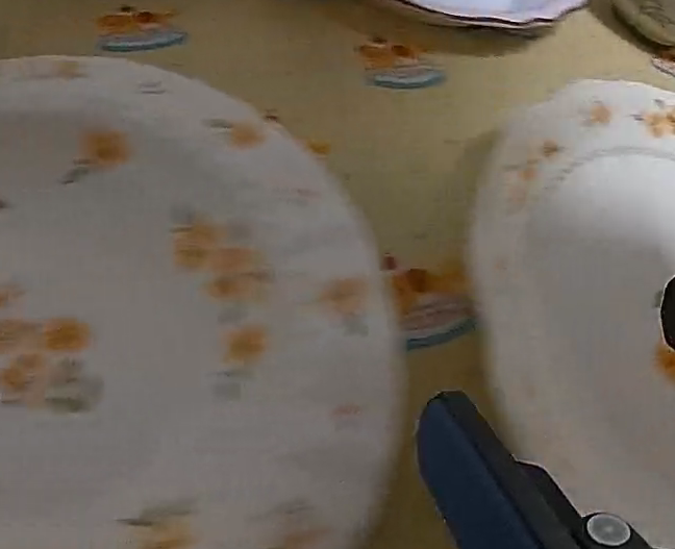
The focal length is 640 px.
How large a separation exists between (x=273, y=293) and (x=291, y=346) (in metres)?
0.017

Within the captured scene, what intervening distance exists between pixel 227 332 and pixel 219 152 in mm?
54

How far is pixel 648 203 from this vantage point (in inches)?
9.67

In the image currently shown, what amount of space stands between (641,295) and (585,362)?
4.3cm

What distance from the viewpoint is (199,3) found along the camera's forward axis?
271 mm

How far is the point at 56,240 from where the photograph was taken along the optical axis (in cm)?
18.8

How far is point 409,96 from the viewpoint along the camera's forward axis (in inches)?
10.35

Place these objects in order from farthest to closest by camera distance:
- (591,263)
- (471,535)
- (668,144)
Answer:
(668,144) > (591,263) > (471,535)

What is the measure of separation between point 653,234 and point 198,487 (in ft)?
0.648

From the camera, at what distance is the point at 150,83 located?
196mm

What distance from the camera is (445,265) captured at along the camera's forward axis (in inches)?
8.80

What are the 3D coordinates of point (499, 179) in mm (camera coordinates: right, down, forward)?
(53, -29, 201)

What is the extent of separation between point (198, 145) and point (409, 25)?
149 millimetres

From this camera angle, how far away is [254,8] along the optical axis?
27.5cm

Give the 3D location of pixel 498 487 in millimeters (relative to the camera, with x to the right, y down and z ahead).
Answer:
(25, 31, 89)

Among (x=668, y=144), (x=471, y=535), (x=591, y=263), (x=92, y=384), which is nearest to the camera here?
(x=471, y=535)

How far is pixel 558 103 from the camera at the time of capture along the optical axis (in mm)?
228

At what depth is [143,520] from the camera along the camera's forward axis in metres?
0.151

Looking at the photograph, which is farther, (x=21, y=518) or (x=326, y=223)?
(x=326, y=223)

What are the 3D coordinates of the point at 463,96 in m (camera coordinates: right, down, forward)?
(0.057, -0.076, 0.270)

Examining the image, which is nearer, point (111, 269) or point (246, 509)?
point (246, 509)

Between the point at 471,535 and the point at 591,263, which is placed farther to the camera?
the point at 591,263

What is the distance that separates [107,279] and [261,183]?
5.5cm
